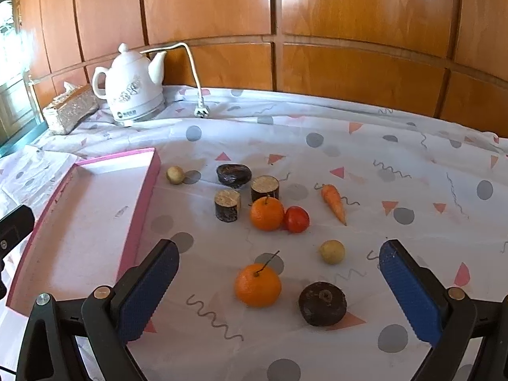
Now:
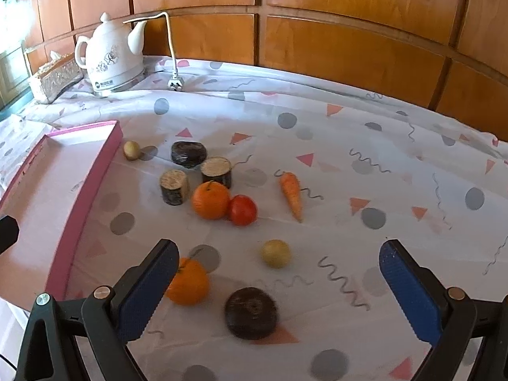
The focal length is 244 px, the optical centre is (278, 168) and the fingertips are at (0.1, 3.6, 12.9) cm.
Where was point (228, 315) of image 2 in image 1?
[304, 307]
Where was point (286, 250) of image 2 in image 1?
[342, 248]
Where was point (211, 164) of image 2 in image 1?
[260, 182]
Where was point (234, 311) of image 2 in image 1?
[311, 302]
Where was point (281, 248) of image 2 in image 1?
[337, 246]
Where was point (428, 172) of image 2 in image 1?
[442, 172]
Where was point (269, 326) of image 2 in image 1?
[342, 310]
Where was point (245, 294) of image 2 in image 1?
[315, 288]
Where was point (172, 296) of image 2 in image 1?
[251, 298]
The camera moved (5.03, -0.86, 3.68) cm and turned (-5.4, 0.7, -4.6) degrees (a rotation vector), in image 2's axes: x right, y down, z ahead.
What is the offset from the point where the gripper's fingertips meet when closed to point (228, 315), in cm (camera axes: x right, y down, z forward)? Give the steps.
Same point in image 1: (304, 307)
Lens distortion: too large to triangulate
Estimated depth ~ 15.9 cm
Right of the camera ~ -3.8 cm
Down from the camera ~ 11.2 cm
From the fingertips = (right, down, depth) - fingertips = (-3.8, 11.2, 15.9) - (0.1, 3.6, 12.9) = (-3.9, 7.6, 3.0) cm
Between the fingers? no
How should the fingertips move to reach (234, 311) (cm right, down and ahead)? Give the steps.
Same point in image 1: (311, 302)
Lens distortion: too large to triangulate
Estimated depth ~ 15.9 cm
Right of the camera ~ -3.3 cm
Down from the camera ~ 10.8 cm
From the fingertips = (right, down, depth) - fingertips = (-3.3, 10.8, 15.9) - (0.1, 3.6, 12.9) = (-3.4, 7.2, 3.0) cm
Between the fingers? no
